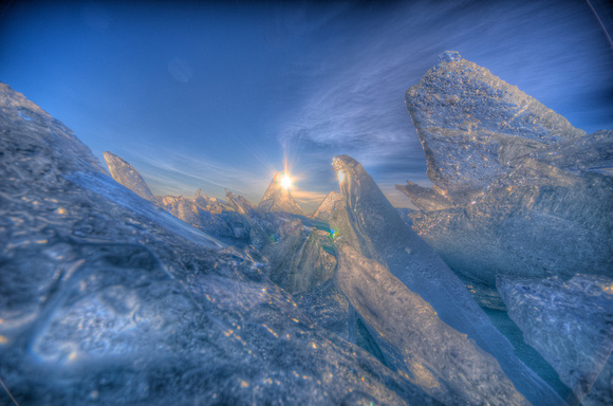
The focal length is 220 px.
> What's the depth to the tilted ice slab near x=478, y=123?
22.2 in
